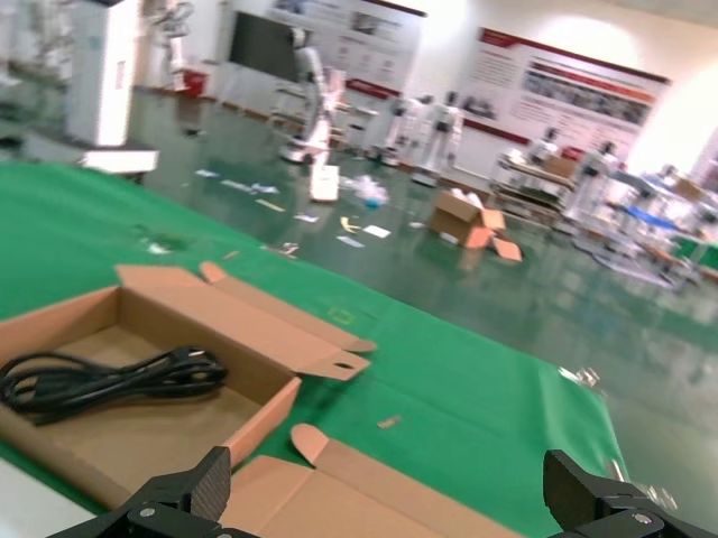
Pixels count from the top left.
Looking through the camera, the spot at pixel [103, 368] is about 1.3 ft away.
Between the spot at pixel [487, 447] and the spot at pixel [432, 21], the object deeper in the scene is the spot at pixel [432, 21].
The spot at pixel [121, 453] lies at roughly 1.2 ft from the camera.
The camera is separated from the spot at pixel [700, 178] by 18.6 ft.
